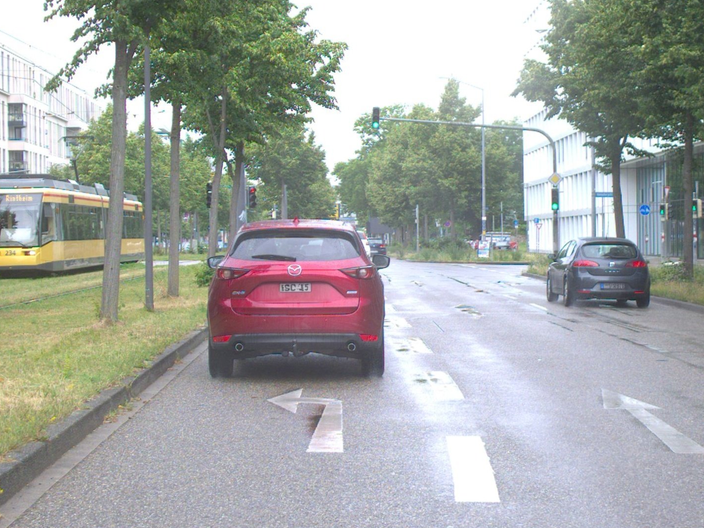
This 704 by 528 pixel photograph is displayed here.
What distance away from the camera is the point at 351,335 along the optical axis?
54.1 feet

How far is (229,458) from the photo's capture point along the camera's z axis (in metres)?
11.6

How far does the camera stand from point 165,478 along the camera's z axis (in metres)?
10.7

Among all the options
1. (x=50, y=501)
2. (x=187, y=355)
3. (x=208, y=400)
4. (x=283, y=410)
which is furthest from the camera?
(x=187, y=355)

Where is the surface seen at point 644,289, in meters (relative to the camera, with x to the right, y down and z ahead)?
(5.86, 0.51, 33.91)

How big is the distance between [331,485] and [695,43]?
3272 cm

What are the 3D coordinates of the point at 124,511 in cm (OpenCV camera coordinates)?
(-126, 136, 938)

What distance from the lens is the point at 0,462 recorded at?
390 inches

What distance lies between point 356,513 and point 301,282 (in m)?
7.34

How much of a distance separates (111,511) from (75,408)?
138 inches

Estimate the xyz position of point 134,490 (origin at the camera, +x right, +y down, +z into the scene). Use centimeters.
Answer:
(-131, 135, 1016)

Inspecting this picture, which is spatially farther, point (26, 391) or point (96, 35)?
point (96, 35)

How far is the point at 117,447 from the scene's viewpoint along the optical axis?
12.2 meters

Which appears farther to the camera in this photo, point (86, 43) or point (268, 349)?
point (86, 43)

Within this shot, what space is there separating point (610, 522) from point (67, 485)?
3.42 m

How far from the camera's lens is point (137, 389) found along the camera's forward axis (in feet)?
49.2

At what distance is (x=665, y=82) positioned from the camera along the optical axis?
44247mm

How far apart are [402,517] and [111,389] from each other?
5823 mm

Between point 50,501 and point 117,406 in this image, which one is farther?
point 117,406

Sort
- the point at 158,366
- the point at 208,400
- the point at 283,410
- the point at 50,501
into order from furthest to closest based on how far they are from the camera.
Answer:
the point at 158,366 → the point at 208,400 → the point at 283,410 → the point at 50,501

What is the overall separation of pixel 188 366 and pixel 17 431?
25.9 feet

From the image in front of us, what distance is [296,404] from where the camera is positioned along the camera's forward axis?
14991mm

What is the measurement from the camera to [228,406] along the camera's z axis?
592 inches
